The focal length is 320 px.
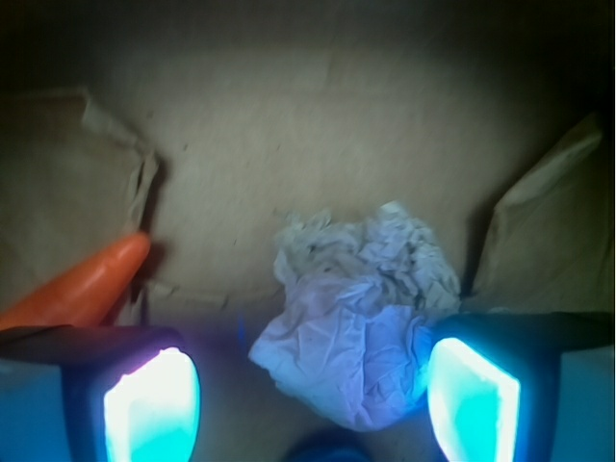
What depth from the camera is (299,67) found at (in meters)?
0.088

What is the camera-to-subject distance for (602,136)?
88 mm

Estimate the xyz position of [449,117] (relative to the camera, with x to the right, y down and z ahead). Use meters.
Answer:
(0.046, -0.035, 0.091)

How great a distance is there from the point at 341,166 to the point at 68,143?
81 millimetres

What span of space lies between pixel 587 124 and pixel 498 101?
0.098 ft

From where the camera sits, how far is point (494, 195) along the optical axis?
3.68 inches

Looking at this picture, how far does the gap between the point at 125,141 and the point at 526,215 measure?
12.0 centimetres

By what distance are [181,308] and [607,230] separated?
139 millimetres

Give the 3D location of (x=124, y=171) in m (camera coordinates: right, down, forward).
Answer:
(-0.049, -0.019, 0.090)

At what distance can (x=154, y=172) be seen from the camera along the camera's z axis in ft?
0.297

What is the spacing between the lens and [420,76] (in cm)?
8.9

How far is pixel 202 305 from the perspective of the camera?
97mm

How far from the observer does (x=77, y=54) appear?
0.087m

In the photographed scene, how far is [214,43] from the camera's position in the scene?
0.086 metres

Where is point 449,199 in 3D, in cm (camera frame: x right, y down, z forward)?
(4.7, -1.1, 9.3)

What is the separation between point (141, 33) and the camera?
0.085m

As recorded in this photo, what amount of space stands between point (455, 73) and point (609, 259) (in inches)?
3.16

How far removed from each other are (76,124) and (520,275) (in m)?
0.142
